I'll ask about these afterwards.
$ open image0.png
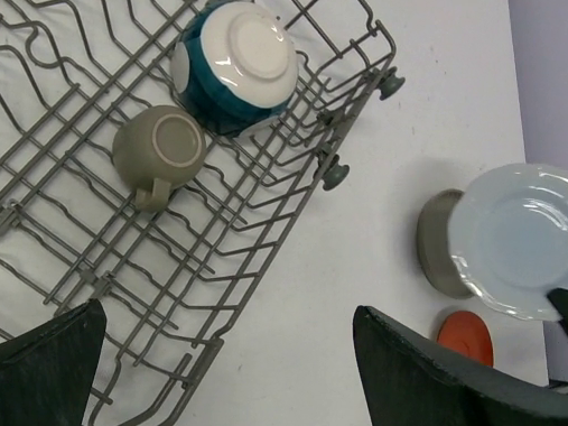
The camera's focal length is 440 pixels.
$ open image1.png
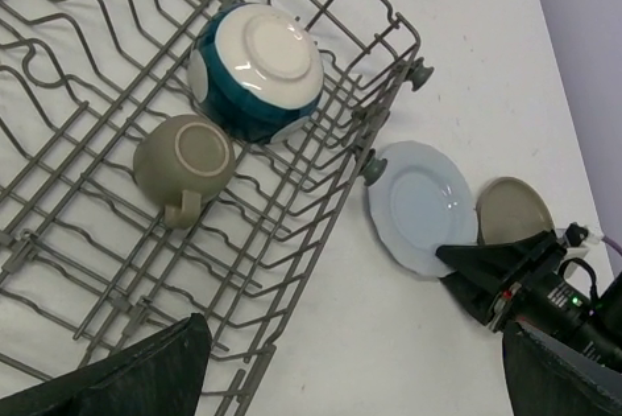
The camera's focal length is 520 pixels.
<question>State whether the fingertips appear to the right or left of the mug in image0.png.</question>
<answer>Right.</answer>
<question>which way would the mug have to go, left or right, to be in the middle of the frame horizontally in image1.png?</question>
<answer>Right.</answer>
